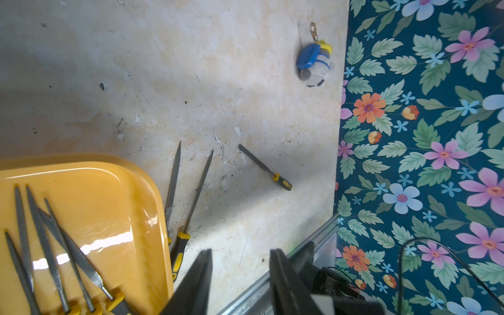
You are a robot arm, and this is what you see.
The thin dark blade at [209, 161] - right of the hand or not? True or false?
False
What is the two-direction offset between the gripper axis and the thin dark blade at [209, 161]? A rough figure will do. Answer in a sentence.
Move 0.05 meters to the left and 0.03 meters down.
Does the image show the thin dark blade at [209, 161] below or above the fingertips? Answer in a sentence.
The thin dark blade at [209, 161] appears above the fingertips in the image.
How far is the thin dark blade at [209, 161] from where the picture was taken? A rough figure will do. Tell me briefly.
Roughly 0.26 meters from the viewpoint.
